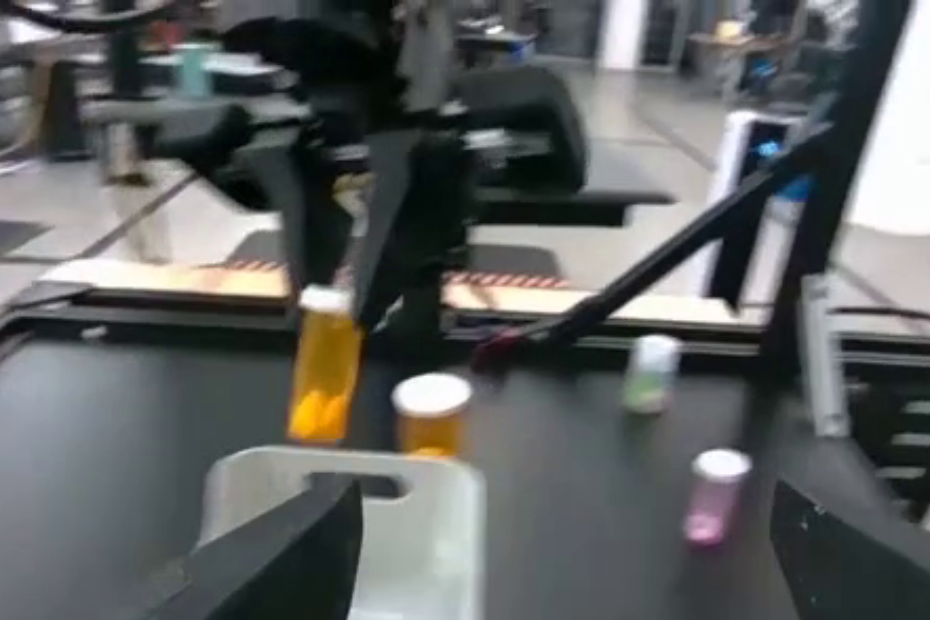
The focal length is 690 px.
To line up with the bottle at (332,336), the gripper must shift left.
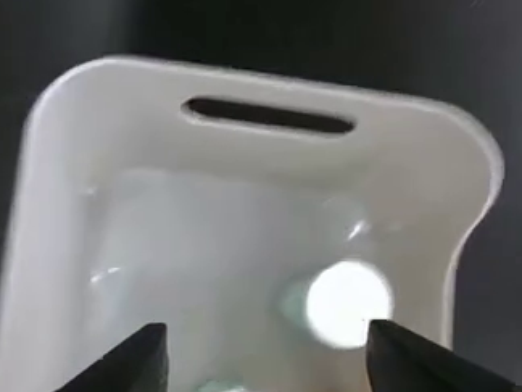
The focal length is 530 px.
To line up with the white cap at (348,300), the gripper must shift right.
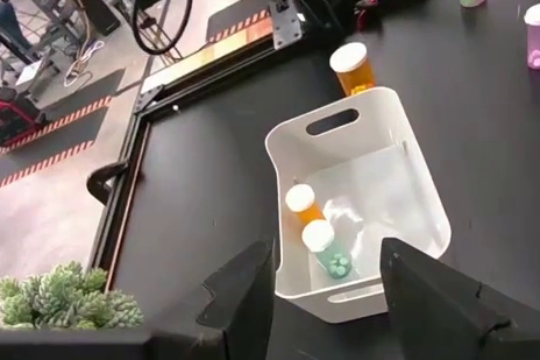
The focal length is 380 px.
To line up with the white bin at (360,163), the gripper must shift right.
